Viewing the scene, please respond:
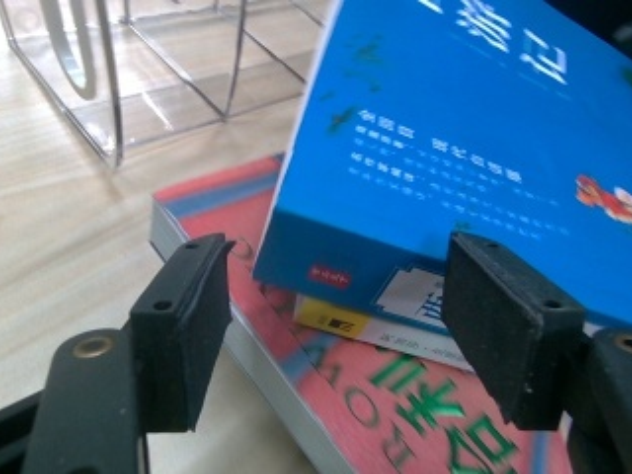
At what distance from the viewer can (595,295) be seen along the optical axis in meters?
0.109

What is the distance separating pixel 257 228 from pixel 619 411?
0.384ft

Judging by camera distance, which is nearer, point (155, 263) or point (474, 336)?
point (474, 336)

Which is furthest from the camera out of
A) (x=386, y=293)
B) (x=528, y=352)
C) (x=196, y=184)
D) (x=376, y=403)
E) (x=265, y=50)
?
(x=265, y=50)

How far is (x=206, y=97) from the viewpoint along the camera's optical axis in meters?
0.276

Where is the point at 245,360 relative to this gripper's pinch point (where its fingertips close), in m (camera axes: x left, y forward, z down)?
(0.027, 0.022, 0.032)

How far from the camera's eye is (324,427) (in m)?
0.117

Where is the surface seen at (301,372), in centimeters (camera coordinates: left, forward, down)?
(0.4, 12.4, 3.9)

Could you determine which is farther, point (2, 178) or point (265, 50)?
point (265, 50)

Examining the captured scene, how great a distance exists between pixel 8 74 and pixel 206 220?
7.45 inches

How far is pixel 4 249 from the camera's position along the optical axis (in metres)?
0.177

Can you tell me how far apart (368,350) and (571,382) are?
0.075 m

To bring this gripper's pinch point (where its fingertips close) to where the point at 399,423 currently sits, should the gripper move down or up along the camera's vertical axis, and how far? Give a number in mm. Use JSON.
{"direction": "down", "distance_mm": 47}

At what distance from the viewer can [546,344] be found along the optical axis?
67mm

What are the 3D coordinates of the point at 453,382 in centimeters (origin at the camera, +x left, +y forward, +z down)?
(-4.4, 13.9, 4.6)

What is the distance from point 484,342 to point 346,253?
0.033 meters

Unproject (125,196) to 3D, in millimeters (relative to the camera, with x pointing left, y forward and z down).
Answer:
(96, 212, -20)

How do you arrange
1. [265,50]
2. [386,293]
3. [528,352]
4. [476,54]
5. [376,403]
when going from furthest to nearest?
[265,50] > [476,54] > [376,403] > [386,293] > [528,352]

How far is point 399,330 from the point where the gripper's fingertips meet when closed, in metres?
0.033

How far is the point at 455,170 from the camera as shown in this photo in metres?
0.121

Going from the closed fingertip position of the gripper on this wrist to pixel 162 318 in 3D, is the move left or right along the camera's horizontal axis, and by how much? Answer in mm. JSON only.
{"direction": "left", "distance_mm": 28}

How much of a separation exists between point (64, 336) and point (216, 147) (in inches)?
5.27

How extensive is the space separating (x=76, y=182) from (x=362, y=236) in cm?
17.5

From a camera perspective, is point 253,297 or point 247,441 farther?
point 247,441

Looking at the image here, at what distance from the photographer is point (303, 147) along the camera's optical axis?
102 millimetres

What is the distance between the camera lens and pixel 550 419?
0.071 m

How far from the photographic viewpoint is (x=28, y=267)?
17.6 centimetres
